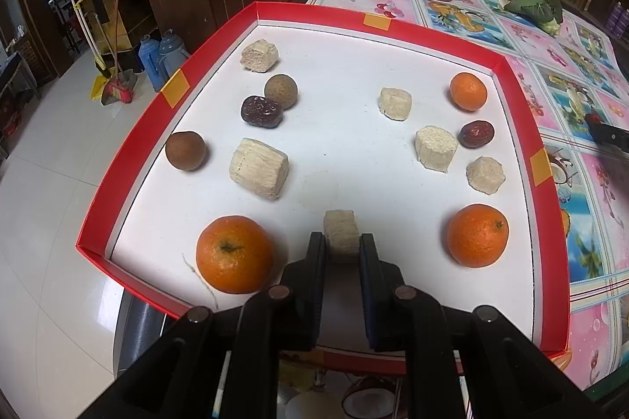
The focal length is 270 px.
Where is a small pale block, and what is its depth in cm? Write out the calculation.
Pixel: (257, 166)
Edges: (248, 190), (269, 146)
Size in pixels = √((269 − 248)² + (190 − 146)²) = 49 px
True size ≈ 2.4 cm
Depth = focal length × true size ÷ size in pixels = 270 × 2.4 ÷ 49 = 13.2 cm
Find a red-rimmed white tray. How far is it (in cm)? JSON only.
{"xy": [352, 158], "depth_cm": 15.9}
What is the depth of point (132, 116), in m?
1.228
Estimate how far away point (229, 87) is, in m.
0.186
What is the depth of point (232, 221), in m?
0.105
